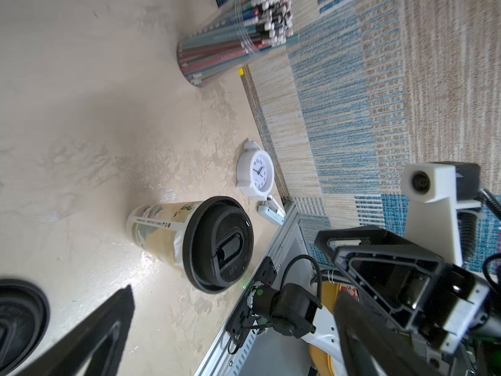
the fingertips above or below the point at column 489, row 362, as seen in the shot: above
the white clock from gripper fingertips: 16.4 in
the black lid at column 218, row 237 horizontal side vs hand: left
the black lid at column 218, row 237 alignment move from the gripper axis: 0.6 in to the left, 1.6 in down
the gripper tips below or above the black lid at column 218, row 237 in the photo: below
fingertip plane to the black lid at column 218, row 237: 3.5 in
